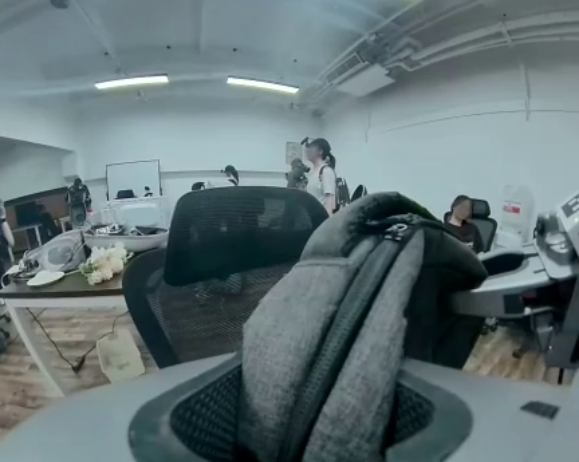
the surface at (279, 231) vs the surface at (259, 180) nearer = the surface at (279, 231)
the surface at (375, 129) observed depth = 3.30 metres
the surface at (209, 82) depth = 3.71 metres
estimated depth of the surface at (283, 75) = 3.59 metres
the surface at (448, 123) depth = 2.07 metres
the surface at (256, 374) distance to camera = 0.08 metres
